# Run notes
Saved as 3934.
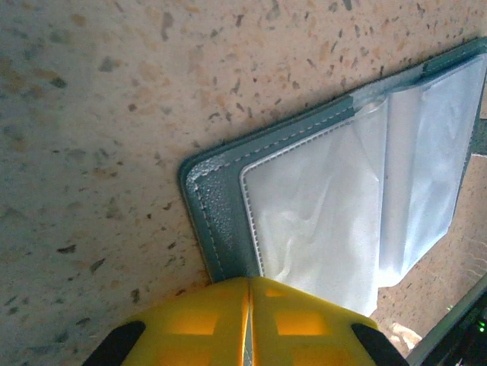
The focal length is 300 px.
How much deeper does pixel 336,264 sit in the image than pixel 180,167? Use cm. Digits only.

4.5

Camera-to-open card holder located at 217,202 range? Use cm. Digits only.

7.5

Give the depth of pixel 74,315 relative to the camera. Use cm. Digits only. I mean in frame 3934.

6.6

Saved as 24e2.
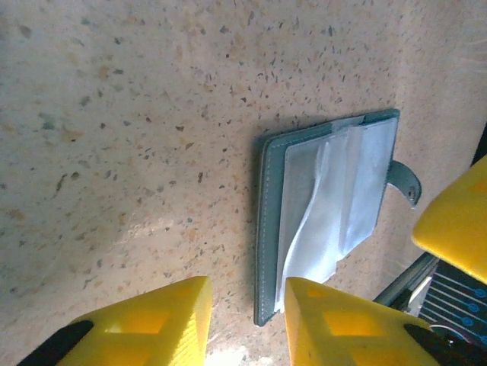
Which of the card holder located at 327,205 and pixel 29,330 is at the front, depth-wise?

pixel 29,330

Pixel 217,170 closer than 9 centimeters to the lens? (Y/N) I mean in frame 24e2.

N

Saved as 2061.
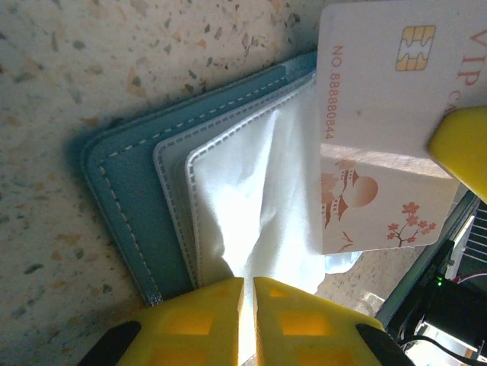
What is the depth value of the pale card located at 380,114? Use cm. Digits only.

8.9

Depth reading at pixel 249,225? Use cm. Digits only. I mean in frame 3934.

8.2

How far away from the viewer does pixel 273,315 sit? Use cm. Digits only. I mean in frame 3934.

6.6

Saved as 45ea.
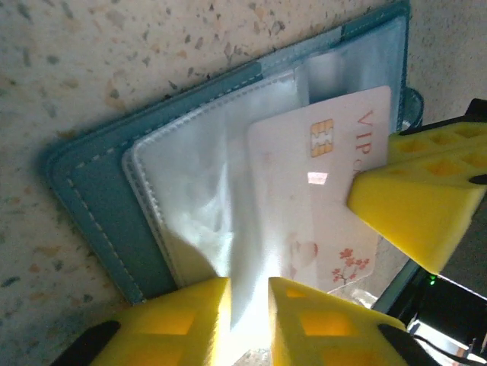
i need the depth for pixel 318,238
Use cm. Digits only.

11.3

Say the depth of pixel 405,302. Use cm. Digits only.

33.2

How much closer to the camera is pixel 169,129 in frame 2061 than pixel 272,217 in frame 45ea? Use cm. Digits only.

3.0

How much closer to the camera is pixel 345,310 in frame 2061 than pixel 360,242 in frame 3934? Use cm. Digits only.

5.2

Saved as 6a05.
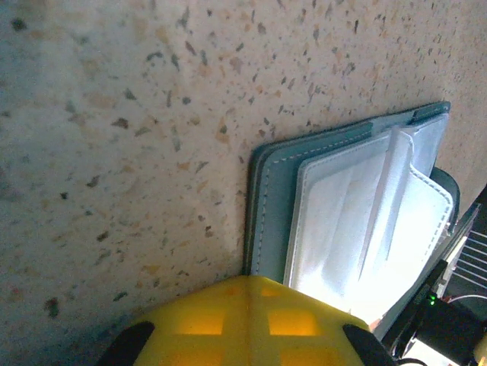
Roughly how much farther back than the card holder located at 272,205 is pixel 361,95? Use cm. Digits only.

2.3

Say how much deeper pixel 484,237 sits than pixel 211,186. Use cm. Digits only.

51.1

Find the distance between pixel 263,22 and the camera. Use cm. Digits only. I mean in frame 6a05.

6.4

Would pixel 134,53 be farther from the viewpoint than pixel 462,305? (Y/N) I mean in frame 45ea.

N

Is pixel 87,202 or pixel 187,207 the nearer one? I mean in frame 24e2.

pixel 87,202

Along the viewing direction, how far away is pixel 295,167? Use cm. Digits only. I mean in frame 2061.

9.0

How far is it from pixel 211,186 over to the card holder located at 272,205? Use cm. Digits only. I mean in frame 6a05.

2.0

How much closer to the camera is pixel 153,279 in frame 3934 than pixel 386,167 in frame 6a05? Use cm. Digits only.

5.0

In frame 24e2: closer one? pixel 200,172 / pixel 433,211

pixel 433,211

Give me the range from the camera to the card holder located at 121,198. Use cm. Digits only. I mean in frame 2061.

6.2

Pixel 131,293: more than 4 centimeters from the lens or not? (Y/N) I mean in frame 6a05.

Y

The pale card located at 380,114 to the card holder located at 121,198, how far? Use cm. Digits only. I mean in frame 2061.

7.6

